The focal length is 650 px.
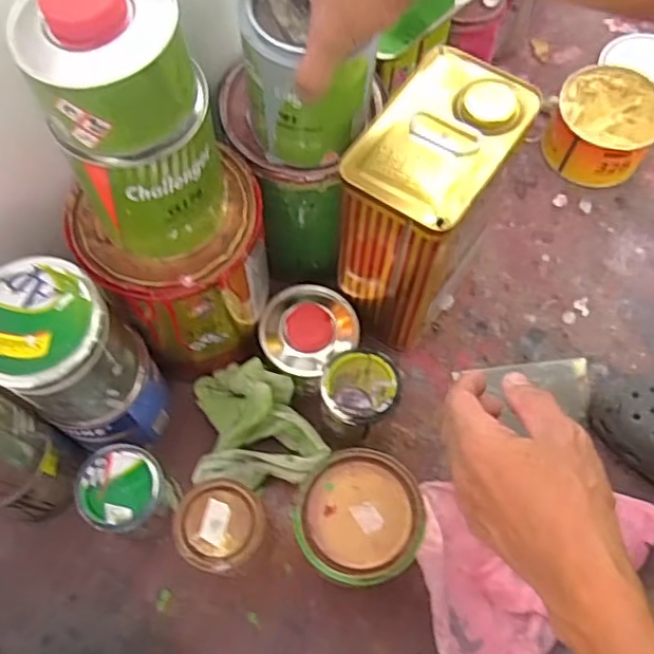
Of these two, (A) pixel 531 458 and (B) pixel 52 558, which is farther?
(B) pixel 52 558

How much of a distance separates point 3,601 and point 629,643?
1.839ft

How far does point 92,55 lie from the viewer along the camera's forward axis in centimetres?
36.8

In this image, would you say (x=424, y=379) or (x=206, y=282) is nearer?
(x=206, y=282)

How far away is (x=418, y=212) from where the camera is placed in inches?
19.93

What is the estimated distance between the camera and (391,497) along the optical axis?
0.53 meters

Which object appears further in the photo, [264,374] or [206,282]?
[264,374]

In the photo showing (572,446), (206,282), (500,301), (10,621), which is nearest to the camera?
(572,446)

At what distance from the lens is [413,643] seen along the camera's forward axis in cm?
61.4

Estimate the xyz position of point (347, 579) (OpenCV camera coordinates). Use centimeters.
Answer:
(1.6, 19.9, 50.8)

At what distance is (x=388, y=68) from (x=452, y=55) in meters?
0.12

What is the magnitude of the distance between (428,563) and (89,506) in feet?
1.02

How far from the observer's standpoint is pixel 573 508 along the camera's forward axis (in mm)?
347

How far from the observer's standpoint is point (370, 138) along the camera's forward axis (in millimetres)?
534

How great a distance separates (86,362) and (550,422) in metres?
0.32

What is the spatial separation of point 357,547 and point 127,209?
31.2cm

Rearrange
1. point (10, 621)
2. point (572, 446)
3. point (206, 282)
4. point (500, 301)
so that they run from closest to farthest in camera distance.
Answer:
1. point (572, 446)
2. point (206, 282)
3. point (10, 621)
4. point (500, 301)

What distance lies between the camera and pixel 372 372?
1.998 ft

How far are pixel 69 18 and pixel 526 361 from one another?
0.55m

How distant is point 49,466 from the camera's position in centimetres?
57.6

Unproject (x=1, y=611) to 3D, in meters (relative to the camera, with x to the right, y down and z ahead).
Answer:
(-0.313, 0.274, 0.610)

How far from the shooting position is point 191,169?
1.512ft

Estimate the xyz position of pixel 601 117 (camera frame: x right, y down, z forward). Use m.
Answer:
(0.337, -0.257, 0.825)
